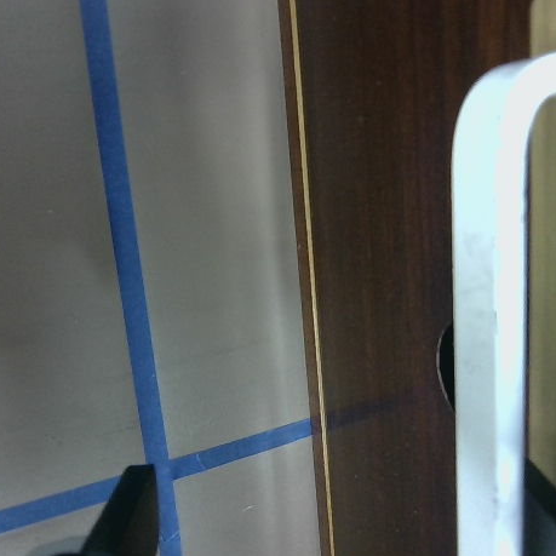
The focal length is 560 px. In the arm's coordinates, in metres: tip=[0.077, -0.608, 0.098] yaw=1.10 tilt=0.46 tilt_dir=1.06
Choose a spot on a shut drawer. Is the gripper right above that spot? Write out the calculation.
Shut drawer: at (374, 222)
Going straight down, the gripper lands at: (207, 375)
Error right in the picture: about 0.046 m
Error up in the picture: about 0.069 m
Picture right, in the arm's axes = (cos(yaw), sin(yaw)) = (cos(1.10), sin(1.10)) = (0.454, 0.891)
Picture up, in the arm's axes = (-sin(yaw), cos(yaw)) = (-0.891, 0.454)
Move = error right * picture right + error up * picture up = 0.046 * (0.454, 0.891) + 0.069 * (-0.891, 0.454) = (-0.041, 0.072) m
New position = tip + move = (0.077, -0.608) + (-0.041, 0.072) = (0.036, -0.536) m
Distance to move = sqrt((-0.041)^2 + 0.072^2) = 0.083 m
Lined up (within 0.02 m)? 0.083 >= 0.02, so no
